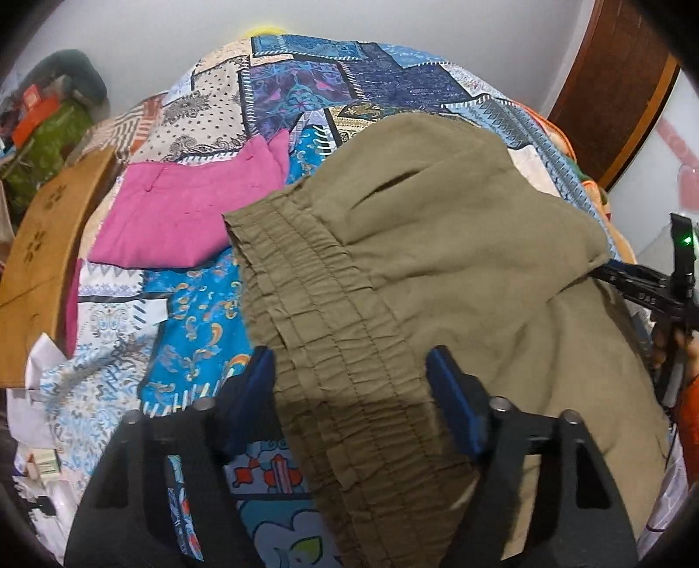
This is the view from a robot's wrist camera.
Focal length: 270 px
Between the point at <347, 406> and the point at <379, 127>, which is further from where the shot was taken?
=> The point at <379, 127> is further away.
Verify: the point at <229, 246> has smaller depth from the camera than the point at <420, 199>. (Y/N)
=> N
does the point at <358, 330> sit closer to the lens than the point at <340, 119> does
(Y/N)
=> Y
How far back from the lens is the point at <482, 108> (inches)?
=> It's 14.1 inches away.
